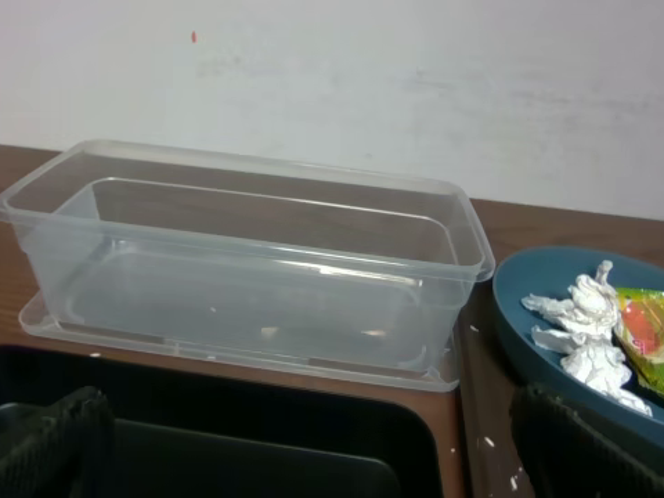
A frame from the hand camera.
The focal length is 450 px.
The depth of the wrapper is 359 mm.
The depth of the plate is 295 mm.
From one end to the other, the tub is roughly 287 mm.
